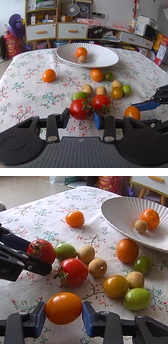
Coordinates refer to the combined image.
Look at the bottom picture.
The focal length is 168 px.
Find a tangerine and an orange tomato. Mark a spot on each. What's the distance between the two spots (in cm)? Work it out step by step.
Tangerine: pixel (150, 219), depth ≈ 28.8 cm
Orange tomato: pixel (64, 308), depth ≈ 13.1 cm
Difference across the image ≈ 21.3 cm
Depth difference = 28.8 - 13.1 = 15.7 cm
Distance = √(difference across the image² + depth difference²) = √(21.3² + 15.7²) = 26.5 cm
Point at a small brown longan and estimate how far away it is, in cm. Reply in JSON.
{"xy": [141, 226], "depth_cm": 28.9}
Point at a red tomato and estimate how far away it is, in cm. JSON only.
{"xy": [42, 250], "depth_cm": 20.4}
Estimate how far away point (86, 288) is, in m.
0.21
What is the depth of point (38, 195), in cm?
134.4
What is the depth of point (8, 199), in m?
1.31
